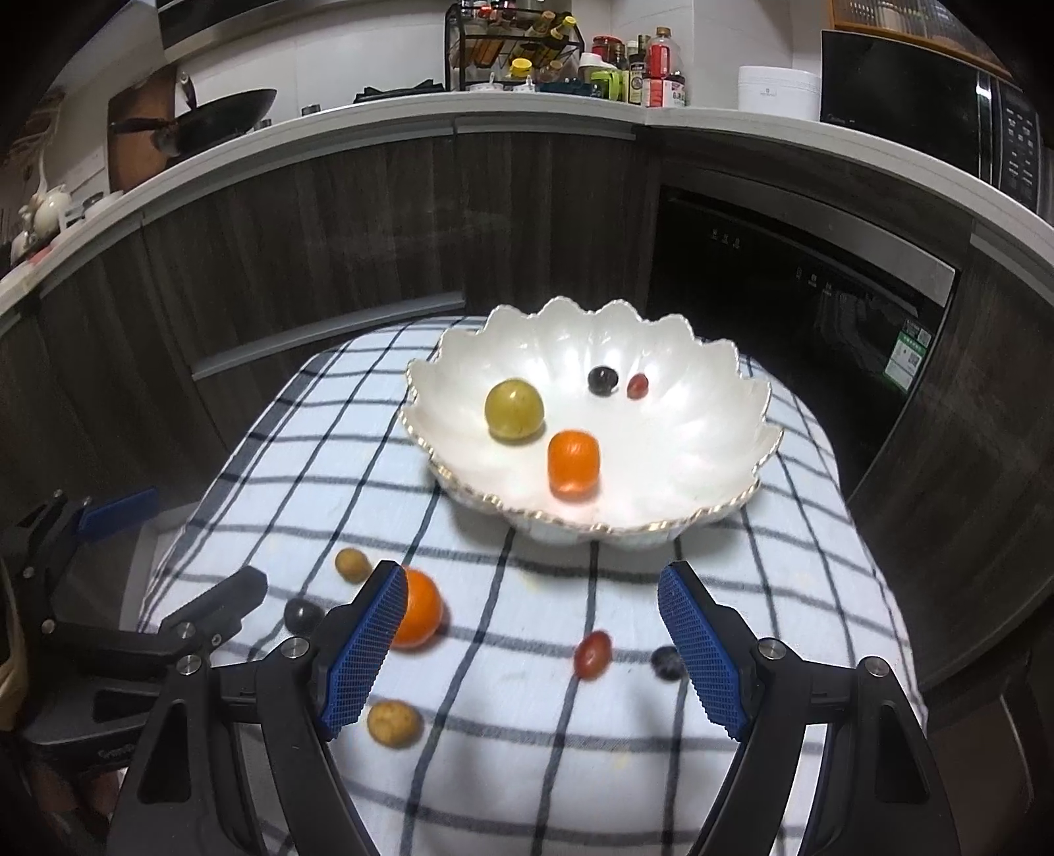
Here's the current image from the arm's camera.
Planning a pinch grasp: is the yellow-green fruit at <514, 408> narrower than the 2 centimetres finger gap? Write 1 for yes and 0 for no. Answer: 0
Which one is deeper in the image, the large orange at <419, 625> or the yellow-green fruit at <514, 408>? Answer: yellow-green fruit
